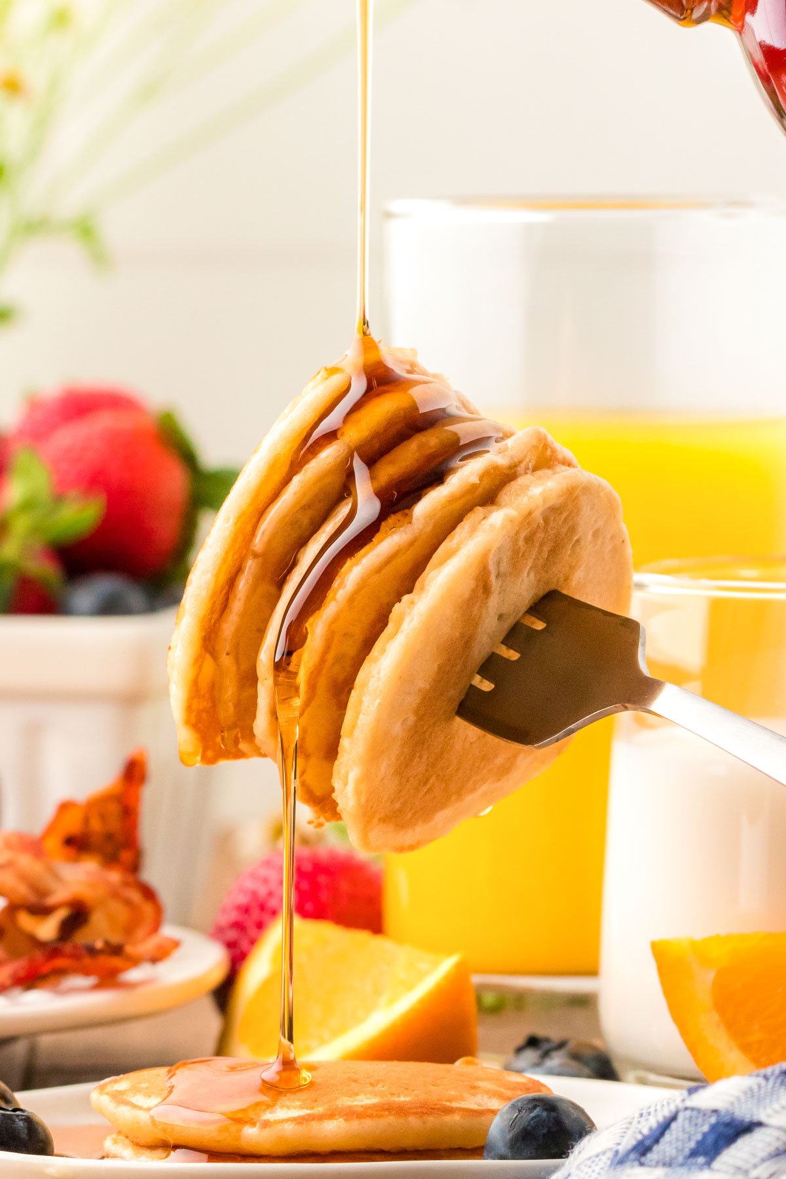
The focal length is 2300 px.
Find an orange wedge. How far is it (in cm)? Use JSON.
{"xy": [354, 999], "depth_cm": 55.0}
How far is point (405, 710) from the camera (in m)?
0.43
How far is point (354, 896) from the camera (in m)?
0.64
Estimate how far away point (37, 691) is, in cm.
71.2
